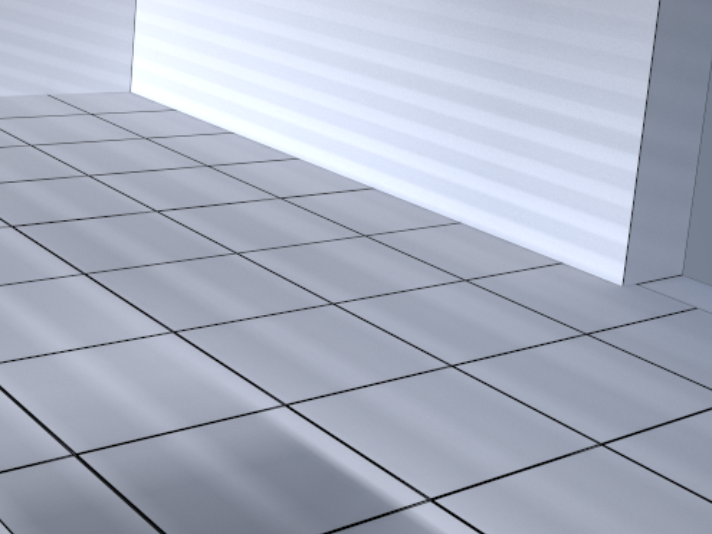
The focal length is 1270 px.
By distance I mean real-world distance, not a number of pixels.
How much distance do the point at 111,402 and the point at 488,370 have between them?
112 cm

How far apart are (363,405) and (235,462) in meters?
0.50

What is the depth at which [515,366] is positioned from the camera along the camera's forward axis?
12.9 ft

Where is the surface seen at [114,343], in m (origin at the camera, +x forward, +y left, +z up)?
(3.85, 0.71, -0.22)

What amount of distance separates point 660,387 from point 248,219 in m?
2.01

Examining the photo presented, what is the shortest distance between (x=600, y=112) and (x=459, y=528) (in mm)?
2246

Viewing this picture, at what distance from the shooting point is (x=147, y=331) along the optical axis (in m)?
3.95

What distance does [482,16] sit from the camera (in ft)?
17.0

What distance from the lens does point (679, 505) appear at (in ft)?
10.3

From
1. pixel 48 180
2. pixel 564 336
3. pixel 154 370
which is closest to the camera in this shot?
pixel 154 370

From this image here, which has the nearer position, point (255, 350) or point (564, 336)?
point (255, 350)

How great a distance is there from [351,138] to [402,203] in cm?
51

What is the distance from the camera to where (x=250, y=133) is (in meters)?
6.68

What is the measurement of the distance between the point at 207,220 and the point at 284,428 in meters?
1.91

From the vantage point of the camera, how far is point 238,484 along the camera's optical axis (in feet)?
10.1

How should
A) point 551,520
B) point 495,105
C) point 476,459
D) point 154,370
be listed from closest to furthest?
1. point 551,520
2. point 476,459
3. point 154,370
4. point 495,105

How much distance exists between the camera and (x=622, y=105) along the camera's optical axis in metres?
4.66

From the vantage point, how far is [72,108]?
23.1ft

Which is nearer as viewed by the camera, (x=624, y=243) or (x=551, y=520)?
(x=551, y=520)

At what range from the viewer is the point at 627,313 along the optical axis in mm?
4485

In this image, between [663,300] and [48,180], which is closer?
[663,300]

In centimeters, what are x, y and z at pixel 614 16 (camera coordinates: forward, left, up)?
(462, -97, 93)

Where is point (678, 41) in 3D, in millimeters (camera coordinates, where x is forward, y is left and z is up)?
(4579, -1195, 831)
